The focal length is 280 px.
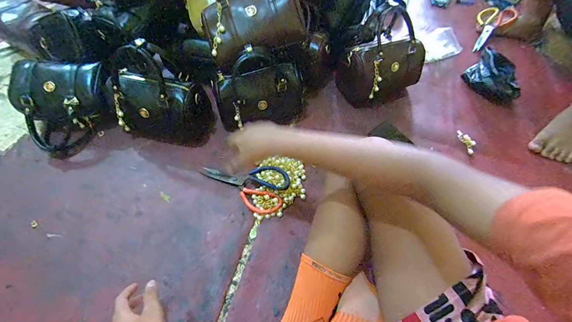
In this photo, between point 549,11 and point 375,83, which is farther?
point 549,11

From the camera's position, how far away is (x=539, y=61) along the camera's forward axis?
1.122 m

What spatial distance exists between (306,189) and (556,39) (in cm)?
119.2

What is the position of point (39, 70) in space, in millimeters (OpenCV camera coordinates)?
(-615, -227, 687)

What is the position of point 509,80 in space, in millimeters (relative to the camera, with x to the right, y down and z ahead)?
(711, -255, 886)

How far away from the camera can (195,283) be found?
0.568 meters

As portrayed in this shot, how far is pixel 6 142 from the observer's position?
28.81 inches

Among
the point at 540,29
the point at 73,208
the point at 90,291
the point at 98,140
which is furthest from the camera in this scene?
the point at 540,29

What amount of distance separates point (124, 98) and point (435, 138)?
831 millimetres

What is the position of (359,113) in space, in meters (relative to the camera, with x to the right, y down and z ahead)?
(0.213, -0.137, 0.803)

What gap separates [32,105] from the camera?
27.16 inches

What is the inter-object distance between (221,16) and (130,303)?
0.581 m

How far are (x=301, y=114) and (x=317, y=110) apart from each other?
50 millimetres

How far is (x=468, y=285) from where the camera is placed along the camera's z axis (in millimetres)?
422

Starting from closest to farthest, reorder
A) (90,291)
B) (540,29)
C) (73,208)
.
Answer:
1. (90,291)
2. (73,208)
3. (540,29)

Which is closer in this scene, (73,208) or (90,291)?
(90,291)

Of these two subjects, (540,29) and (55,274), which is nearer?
(55,274)

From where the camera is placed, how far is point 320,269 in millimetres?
474

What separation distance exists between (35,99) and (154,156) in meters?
0.323

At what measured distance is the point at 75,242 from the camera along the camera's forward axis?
619 millimetres

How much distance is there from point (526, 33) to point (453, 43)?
1.152ft

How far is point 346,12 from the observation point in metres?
0.797

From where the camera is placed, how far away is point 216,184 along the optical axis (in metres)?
0.682
